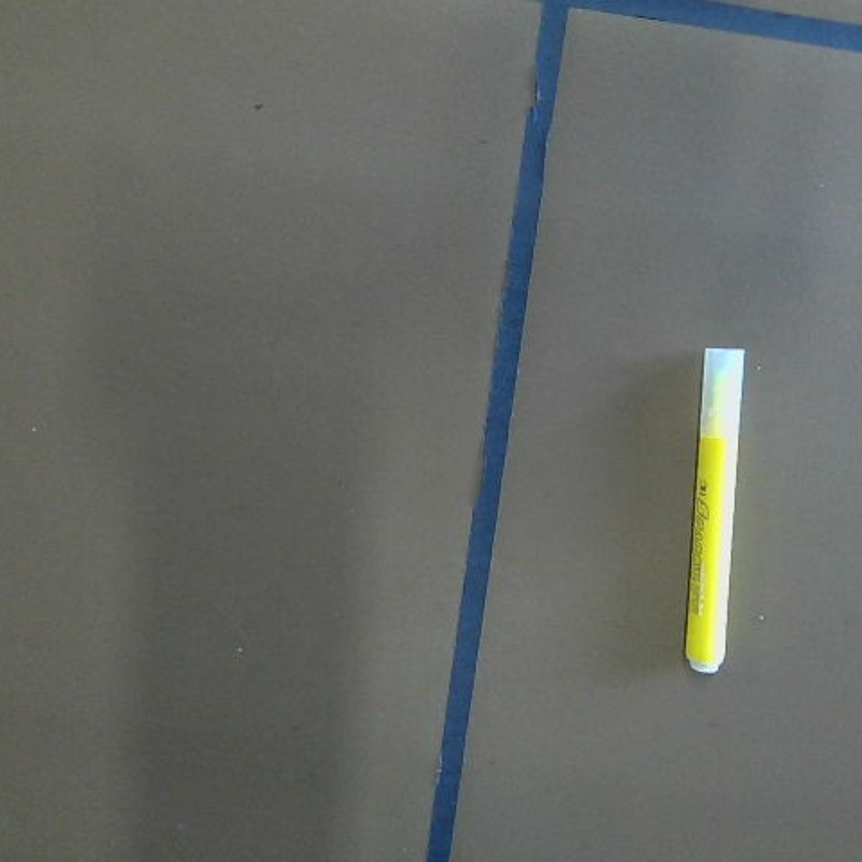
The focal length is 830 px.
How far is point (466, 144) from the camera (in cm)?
32.7
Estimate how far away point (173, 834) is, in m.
0.35
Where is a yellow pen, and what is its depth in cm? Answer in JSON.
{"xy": [715, 489], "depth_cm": 33.4}
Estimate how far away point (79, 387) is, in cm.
33.1
